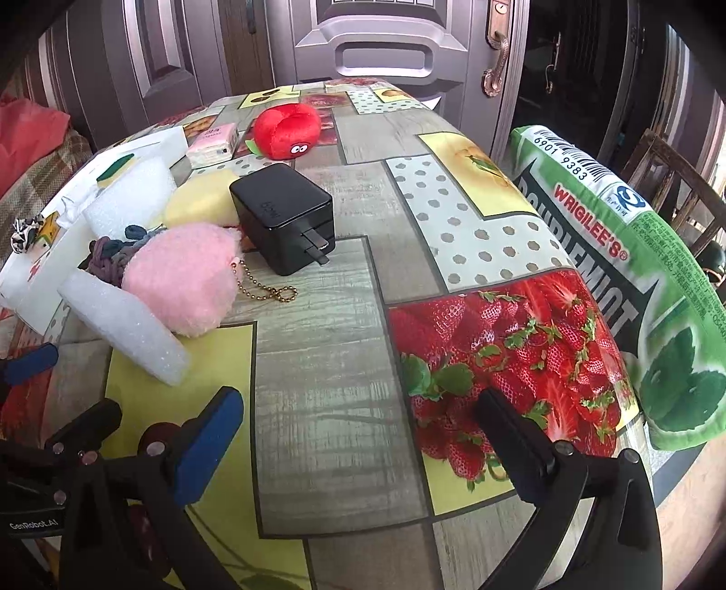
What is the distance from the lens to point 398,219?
0.184 metres

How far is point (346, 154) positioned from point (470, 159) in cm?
12.2

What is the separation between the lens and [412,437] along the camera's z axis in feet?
0.341

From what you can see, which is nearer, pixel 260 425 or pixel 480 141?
pixel 260 425

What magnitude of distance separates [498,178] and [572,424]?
0.672ft

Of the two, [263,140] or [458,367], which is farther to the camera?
[263,140]

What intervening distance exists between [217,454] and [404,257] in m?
0.140

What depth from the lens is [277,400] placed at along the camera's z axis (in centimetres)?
11.5

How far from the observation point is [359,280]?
0.506 ft

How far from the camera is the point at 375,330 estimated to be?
136mm

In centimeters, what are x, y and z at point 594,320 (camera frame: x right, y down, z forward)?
(14.1, 0.8, 12.3)

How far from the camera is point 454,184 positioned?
20.4 cm

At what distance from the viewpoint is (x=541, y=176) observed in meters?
0.391

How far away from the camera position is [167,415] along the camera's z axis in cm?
10.6

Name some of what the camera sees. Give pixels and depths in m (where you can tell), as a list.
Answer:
- pink pouch (182,282): 0.106 m
- tissue pack (213,143): 0.232 m
- large green gum-pack pillow (635,272)
- red plush (286,125): 0.210 m
- black charger (284,216): 0.131 m

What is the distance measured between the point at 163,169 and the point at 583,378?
337mm

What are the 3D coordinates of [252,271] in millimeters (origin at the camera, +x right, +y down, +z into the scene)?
(-65, -22, 159)

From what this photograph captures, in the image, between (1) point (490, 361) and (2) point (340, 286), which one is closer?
(1) point (490, 361)
